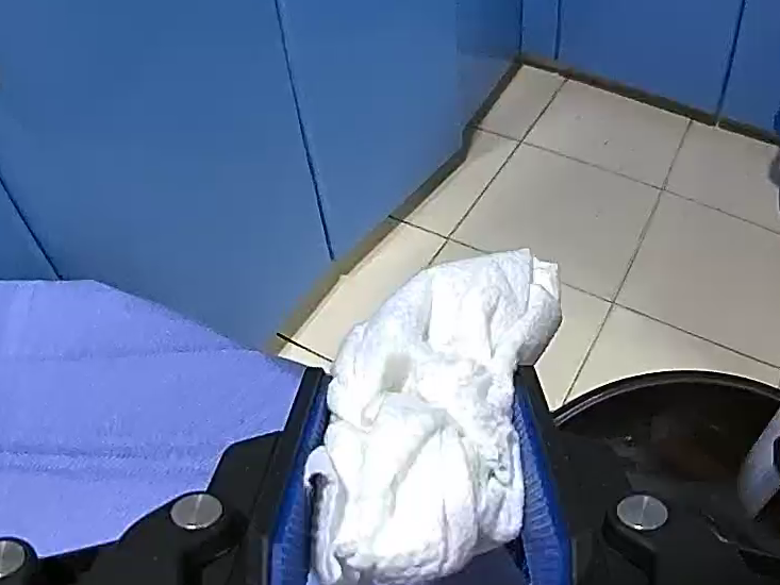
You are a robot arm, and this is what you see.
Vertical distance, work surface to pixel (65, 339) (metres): 0.000
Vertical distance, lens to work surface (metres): 0.209
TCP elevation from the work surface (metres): 0.091
